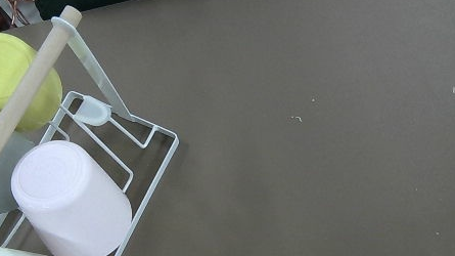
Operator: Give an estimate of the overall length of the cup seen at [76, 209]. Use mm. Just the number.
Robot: 98
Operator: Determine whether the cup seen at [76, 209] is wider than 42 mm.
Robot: yes
